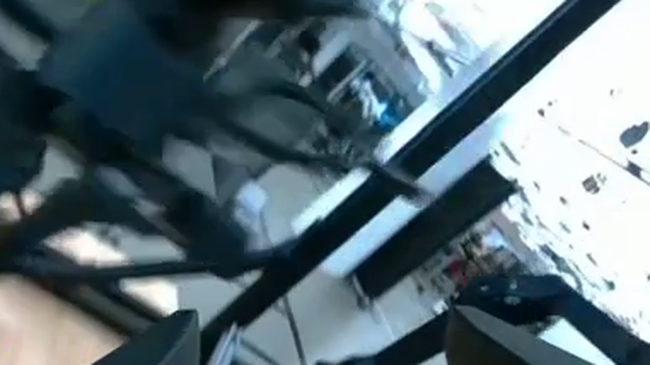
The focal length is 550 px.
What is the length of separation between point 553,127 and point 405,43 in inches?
58.29

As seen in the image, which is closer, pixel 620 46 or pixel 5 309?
pixel 5 309

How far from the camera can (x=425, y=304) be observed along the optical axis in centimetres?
509.3

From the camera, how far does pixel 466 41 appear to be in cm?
477.8

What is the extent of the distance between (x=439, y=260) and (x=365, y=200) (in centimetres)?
394.9

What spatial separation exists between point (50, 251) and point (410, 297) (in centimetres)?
469.6

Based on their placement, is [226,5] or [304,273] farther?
[304,273]

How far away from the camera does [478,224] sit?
4358 mm

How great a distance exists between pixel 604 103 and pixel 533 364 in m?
4.46

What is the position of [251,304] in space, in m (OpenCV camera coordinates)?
(-0.100, 0.165, 0.732)

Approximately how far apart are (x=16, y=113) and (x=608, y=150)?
427.8cm

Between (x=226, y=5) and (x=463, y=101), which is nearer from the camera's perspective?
(x=226, y=5)

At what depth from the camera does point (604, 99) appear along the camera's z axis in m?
4.08

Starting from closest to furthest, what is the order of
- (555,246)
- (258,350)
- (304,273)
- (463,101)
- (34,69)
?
(34,69), (463,101), (304,273), (258,350), (555,246)

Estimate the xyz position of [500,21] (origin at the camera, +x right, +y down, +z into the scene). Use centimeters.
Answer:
(137.0, -125.8, 461.5)

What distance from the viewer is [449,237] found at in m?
4.28

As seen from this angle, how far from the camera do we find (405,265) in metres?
4.39

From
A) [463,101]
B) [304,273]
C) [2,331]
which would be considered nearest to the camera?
[2,331]

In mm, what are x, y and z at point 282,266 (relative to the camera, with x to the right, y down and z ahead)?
(-57, 111, 717)

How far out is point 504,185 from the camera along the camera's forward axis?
416.3cm

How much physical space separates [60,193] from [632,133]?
4.26m

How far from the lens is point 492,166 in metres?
4.31

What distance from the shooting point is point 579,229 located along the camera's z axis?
397.5 cm
